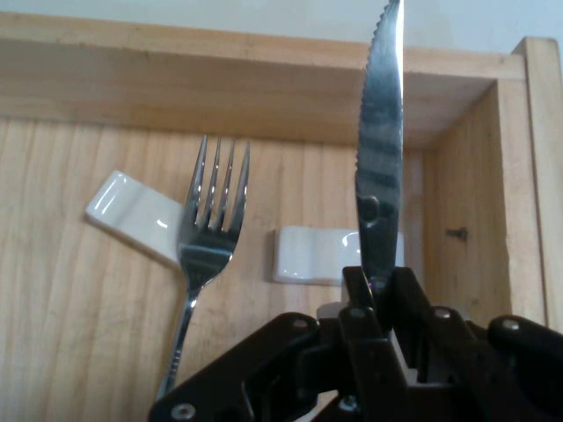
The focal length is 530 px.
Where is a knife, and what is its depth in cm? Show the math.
Pixel: (380, 142)
Endpoints: (358, 150), (401, 152)
Apparent size = √((401 − 358)² + (152 − 150)²) = 43 px
Physical size ≈ 1.3 cm
Distance = focal length × physical size ÷ apparent size = 530 × 1.3 ÷ 43 = 16.0 cm
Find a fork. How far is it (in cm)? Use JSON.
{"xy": [206, 245], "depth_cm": 29.5}
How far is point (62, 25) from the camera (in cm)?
26.3
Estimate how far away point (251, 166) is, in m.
0.338
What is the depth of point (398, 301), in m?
0.162
